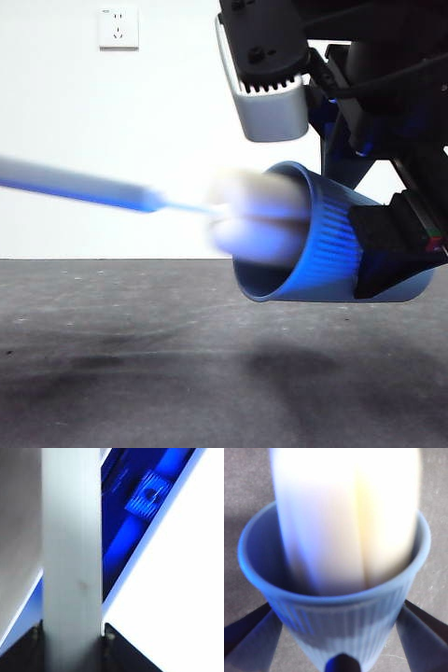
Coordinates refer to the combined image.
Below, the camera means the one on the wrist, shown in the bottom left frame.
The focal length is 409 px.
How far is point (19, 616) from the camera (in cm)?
25.9
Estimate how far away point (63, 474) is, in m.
0.115
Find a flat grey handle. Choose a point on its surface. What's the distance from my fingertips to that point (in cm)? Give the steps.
Where the fingertips would meet: at (72, 637), depth ~ 13.3 cm
Flat grey handle: at (71, 518), depth ~ 11.5 cm
Ahead = object depth - fingertip depth = 11.5 - 13.3 = -1.8 cm
Right of the fingertips ~ 0.0 cm
Down from the fingertips ~ -3.7 cm
Distance = sqrt(ahead**2 + right**2 + down**2) = sqrt((-1.8)**2 + 0.0**2 + (-3.7)**2) = 4.1 cm
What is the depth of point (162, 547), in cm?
25.7
